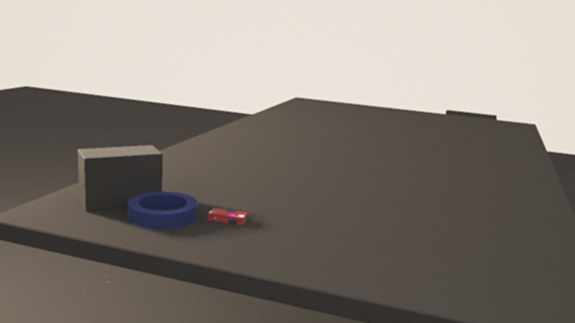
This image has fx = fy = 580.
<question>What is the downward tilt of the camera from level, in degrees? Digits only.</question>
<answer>15</answer>
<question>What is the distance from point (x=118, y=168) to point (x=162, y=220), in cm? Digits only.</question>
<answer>12.8</answer>
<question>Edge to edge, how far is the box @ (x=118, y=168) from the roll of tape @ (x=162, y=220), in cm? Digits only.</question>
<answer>0.5</answer>
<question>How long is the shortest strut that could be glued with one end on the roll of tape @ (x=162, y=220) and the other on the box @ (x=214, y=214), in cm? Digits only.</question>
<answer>1.9</answer>
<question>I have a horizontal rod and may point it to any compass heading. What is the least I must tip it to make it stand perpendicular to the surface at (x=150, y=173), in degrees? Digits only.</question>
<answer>0</answer>
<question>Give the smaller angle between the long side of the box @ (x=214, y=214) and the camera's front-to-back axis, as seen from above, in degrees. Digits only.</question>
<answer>78</answer>
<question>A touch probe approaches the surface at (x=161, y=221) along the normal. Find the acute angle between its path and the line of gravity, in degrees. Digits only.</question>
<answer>90</answer>
